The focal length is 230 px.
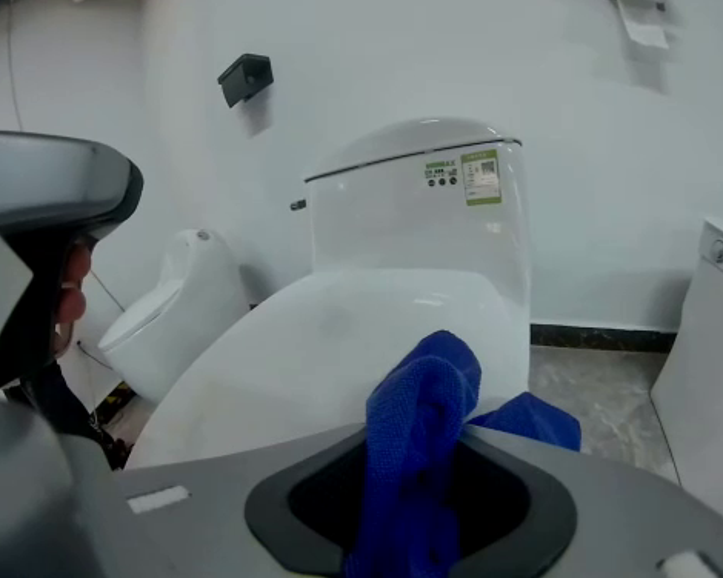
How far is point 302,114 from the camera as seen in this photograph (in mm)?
675

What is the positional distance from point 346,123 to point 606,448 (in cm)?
113.1

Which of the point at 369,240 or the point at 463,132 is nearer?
the point at 463,132

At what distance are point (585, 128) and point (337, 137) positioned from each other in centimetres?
66.6

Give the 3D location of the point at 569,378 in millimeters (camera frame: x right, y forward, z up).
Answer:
(592, 467, -262)

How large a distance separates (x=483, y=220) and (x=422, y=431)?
294mm

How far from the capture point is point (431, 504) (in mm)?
71

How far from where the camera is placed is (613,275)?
0.403 m

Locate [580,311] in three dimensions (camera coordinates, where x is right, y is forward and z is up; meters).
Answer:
(0.648, 0.496, -0.059)

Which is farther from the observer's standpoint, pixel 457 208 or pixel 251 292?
pixel 251 292

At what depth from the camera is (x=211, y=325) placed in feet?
2.926

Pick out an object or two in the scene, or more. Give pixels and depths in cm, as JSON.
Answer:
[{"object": "blue cloth", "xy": [414, 494], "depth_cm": 7.3}]

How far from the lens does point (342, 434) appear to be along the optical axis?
88 millimetres

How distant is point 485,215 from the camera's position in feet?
0.923

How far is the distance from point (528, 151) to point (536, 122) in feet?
0.240

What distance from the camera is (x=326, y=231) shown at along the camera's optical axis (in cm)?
43.5

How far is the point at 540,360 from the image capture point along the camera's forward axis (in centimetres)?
55.7

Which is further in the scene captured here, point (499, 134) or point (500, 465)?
point (499, 134)
